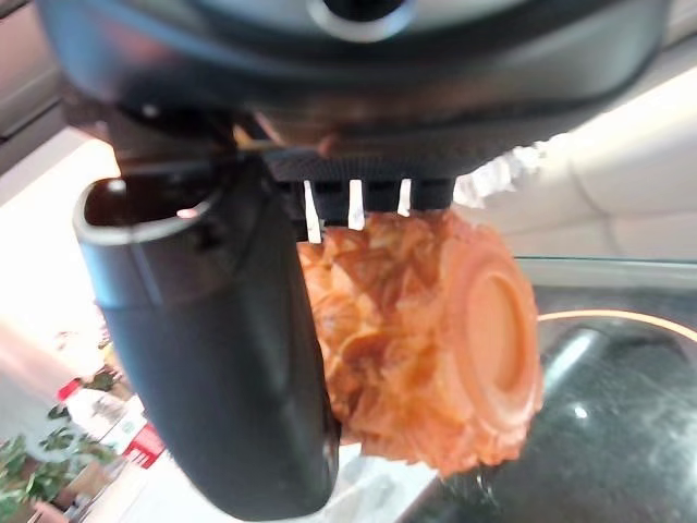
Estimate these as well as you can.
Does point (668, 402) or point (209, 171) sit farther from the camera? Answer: point (668, 402)
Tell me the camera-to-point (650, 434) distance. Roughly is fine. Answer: approx. 154 mm
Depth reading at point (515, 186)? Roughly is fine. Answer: approx. 533 mm
